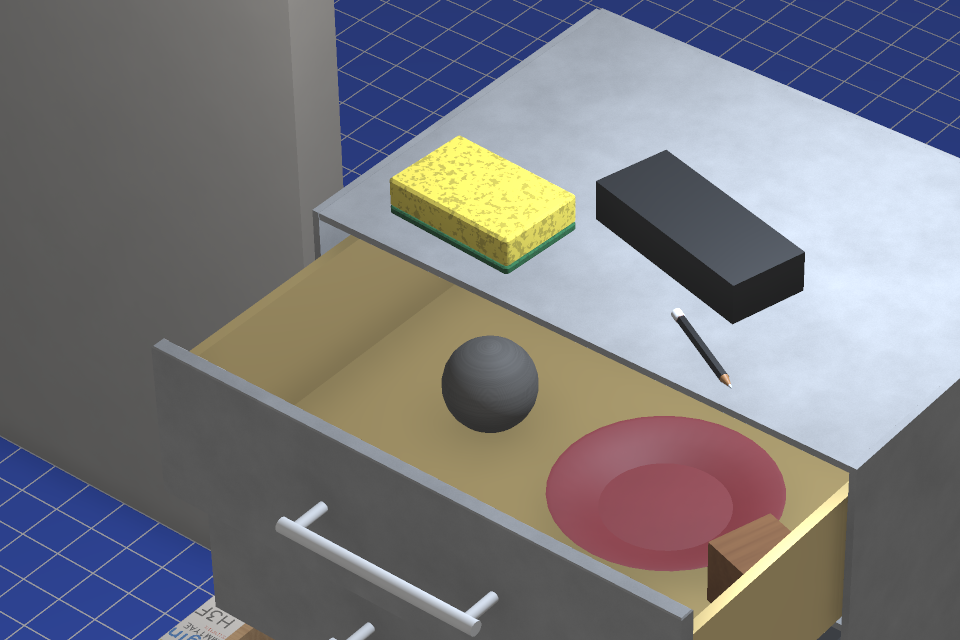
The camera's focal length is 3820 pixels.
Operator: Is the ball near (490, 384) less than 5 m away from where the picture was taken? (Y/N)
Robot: Y
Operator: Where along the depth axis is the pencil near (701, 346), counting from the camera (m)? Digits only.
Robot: 2.47
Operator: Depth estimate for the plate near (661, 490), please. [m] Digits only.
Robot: 2.57
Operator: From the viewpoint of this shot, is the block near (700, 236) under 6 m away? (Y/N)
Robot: Y
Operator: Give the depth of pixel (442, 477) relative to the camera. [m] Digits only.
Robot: 2.59
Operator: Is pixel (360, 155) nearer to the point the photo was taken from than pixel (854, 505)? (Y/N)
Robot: N
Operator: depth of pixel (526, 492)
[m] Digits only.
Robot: 2.57
